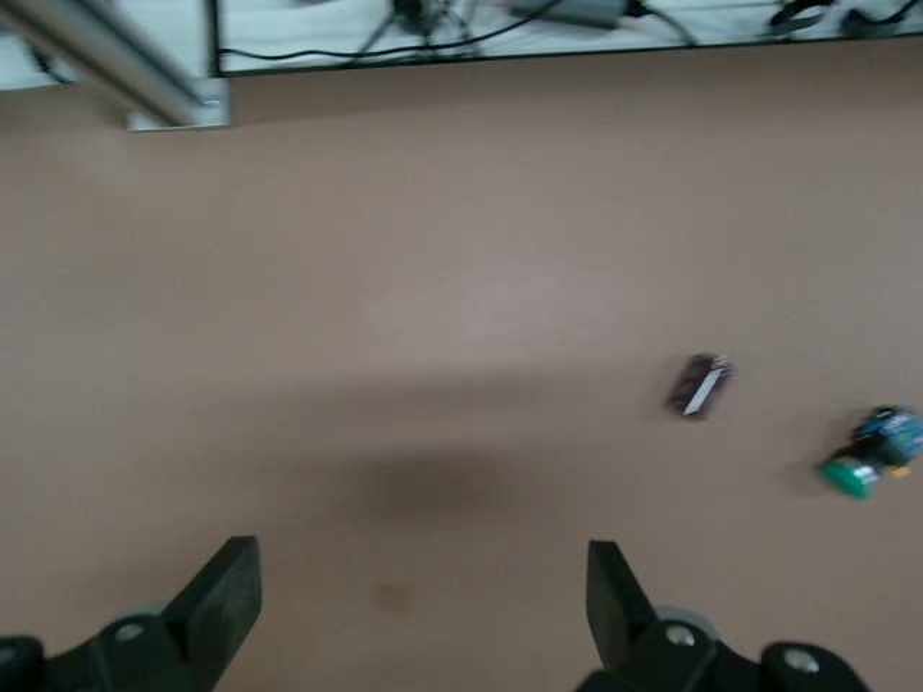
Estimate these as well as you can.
the green button at pixel (x=868, y=454) L/R: right
depth reading for the green button at pixel (x=868, y=454) (centimetres): 45.0
